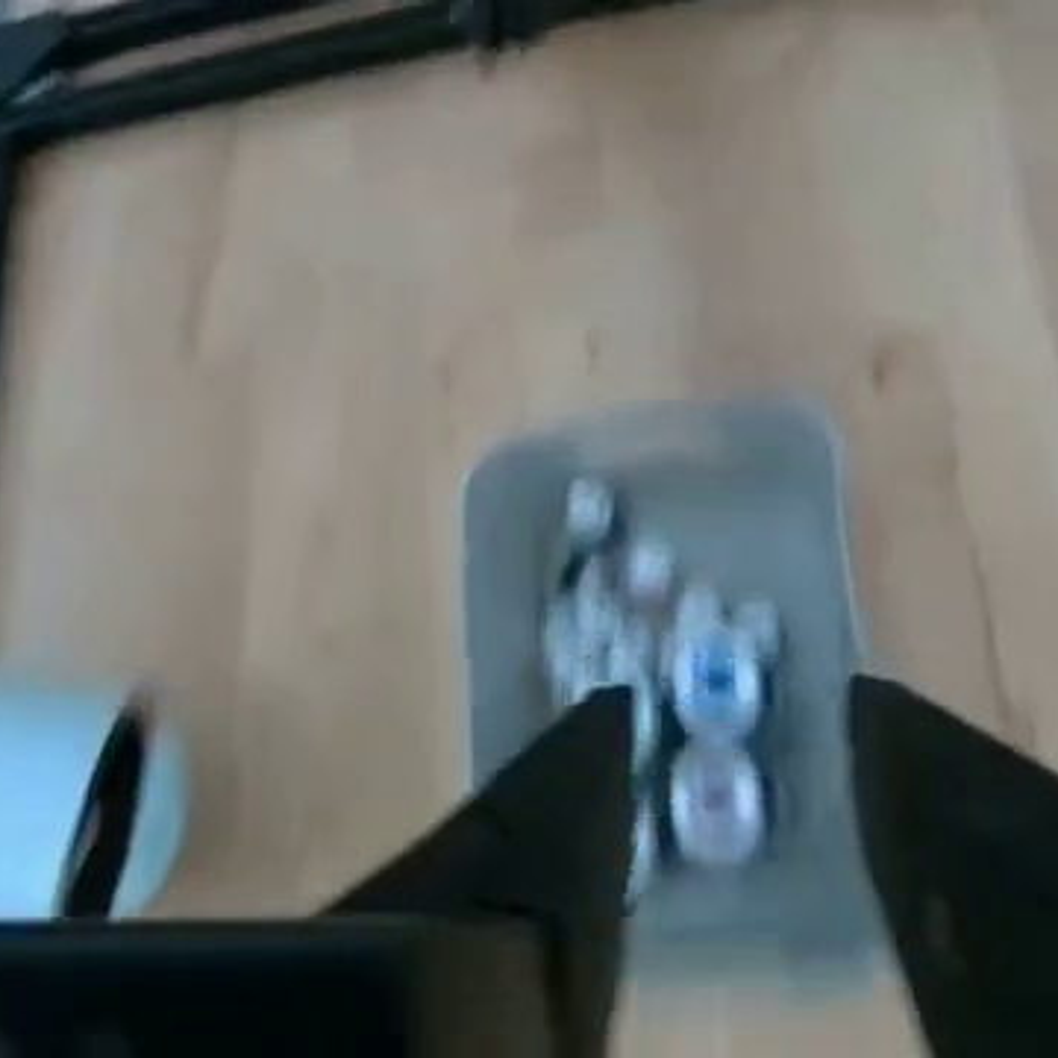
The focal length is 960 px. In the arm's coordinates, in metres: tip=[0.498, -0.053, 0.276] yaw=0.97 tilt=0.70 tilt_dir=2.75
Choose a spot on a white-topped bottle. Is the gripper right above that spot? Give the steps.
White-topped bottle: pixel (712, 800)
Where the gripper would land: (798, 819)
Error right in the picture ≈ -0.031 m
Error up in the picture ≈ 0.007 m
Picture right, in the arm's axes = (cos(yaw), sin(yaw)) = (cos(0.97), sin(0.97)) = (0.565, 0.825)
Picture up, in the arm's axes = (-sin(yaw), cos(yaw)) = (-0.825, 0.565)
Move = error right · picture right + error up · picture up = -0.031 · (0.565, 0.825) + 0.007 · (-0.825, 0.565) = (-0.023, -0.022) m
Target = tip + move = (0.498, -0.053) + (-0.023, -0.022) = (0.475, -0.075) m
Distance to move = √((-0.023)² + (-0.022)²) = 0.032 m
Lined up (within 0.02 m)? 0.032 ≥ 0.02, so no
